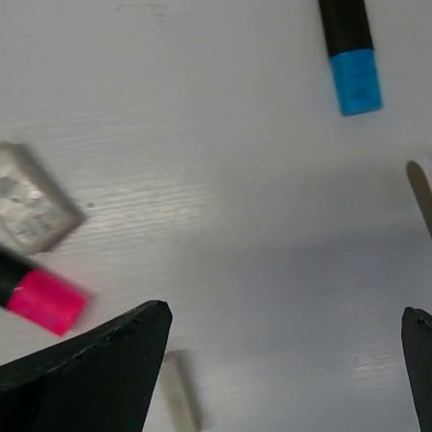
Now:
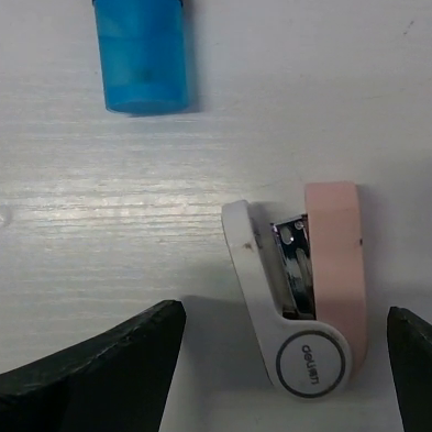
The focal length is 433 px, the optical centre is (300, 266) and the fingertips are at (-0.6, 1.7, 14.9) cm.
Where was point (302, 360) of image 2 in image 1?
out of view
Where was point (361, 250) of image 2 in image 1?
out of view
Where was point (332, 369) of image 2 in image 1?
out of view
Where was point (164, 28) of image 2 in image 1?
[366, 69]
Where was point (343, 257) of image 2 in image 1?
out of view
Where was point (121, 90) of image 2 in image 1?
[351, 104]
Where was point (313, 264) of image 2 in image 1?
out of view
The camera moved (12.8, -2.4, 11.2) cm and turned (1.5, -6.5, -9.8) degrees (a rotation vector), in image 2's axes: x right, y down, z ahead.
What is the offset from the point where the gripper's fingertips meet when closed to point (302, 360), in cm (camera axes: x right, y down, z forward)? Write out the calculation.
Match in image 1: out of view, so can't triangulate
Depth by eye ~ 12.9 cm
Right of the camera = (x - centre x) * depth / focal length = (302 - 300) * 12.9 / 433 = 0.1 cm
Down from the camera = (y - centre y) * depth / focal length = (360 - 266) * 12.9 / 433 = 2.8 cm
From the fingertips = (right, down, depth) - fingertips = (0.1, 2.8, 12.9) - (-0.6, 1.7, 14.9) = (0.7, 1.1, -2.0) cm
Would closing now pinch that exact spot? yes
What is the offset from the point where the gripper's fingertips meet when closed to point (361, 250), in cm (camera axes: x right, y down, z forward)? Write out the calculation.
Match in image 1: out of view, so can't triangulate
Depth by eye ~ 13.1 cm
Right of the camera = (x - centre x) * depth / focal length = (361 - 300) * 13.1 / 433 = 1.8 cm
Down from the camera = (y - centre y) * depth / focal length = (250 - 266) * 13.1 / 433 = -0.5 cm
From the fingertips = (right, down, depth) - fingertips = (1.8, -0.5, 13.1) - (-0.6, 1.7, 14.9) = (2.4, -2.2, -1.8) cm
Would closing now pinch that exact spot? no
